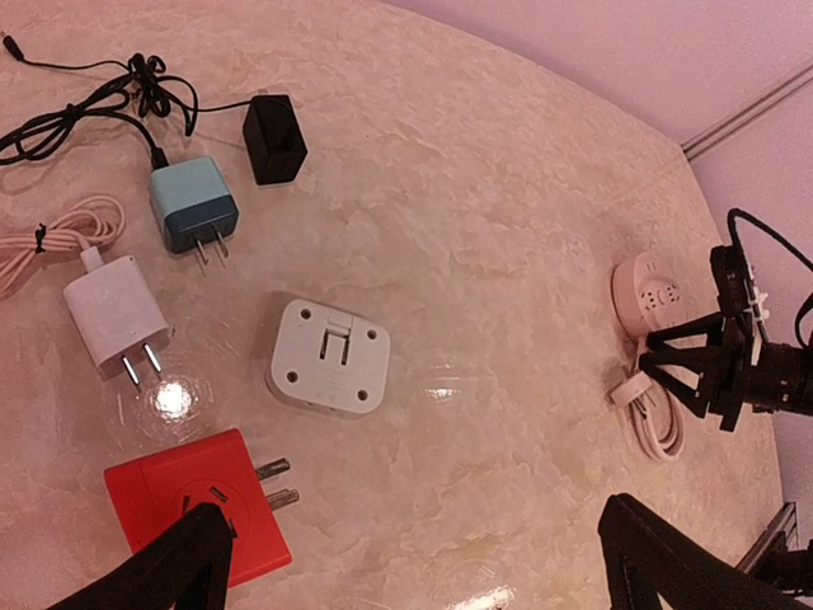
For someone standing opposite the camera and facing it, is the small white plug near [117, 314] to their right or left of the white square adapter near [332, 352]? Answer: right
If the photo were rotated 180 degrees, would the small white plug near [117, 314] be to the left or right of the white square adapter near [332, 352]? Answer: right
